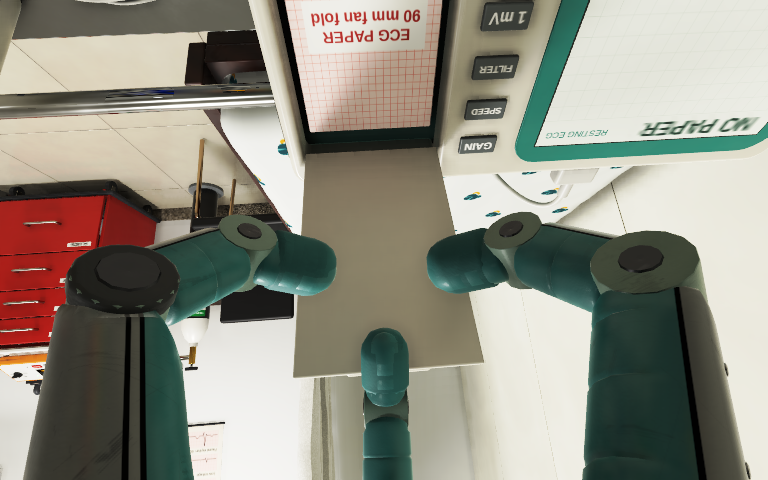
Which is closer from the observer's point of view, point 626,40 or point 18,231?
point 626,40

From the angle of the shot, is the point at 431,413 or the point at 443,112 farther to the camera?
the point at 431,413

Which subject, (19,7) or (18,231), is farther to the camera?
(18,231)

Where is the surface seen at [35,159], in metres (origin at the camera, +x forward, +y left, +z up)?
(1.791, 1.756, 0.406)

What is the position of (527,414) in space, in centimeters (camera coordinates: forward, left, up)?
(122.4, -49.4, -60.1)

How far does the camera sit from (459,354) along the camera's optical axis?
19.0cm

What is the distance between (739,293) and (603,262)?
2.016 feet

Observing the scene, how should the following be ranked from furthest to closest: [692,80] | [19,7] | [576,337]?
[576,337] → [19,7] → [692,80]

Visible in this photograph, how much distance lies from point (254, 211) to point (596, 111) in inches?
95.72

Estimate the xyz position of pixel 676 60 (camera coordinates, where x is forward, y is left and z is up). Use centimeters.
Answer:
(23.1, -19.0, 11.7)

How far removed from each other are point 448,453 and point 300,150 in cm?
222.4

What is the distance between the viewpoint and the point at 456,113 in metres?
0.25

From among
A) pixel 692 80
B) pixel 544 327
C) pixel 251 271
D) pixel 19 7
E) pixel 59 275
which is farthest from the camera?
pixel 59 275

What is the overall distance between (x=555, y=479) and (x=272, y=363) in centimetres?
162.0

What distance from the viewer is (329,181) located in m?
0.26

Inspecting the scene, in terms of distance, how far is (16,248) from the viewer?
185.1 centimetres

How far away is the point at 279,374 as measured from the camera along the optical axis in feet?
7.02

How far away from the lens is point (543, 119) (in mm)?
258

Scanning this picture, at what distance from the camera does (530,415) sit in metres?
1.20

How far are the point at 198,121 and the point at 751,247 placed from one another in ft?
6.00

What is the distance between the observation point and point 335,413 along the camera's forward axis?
208.0cm

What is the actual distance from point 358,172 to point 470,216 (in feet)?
1.96

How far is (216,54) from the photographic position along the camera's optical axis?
45.7 cm
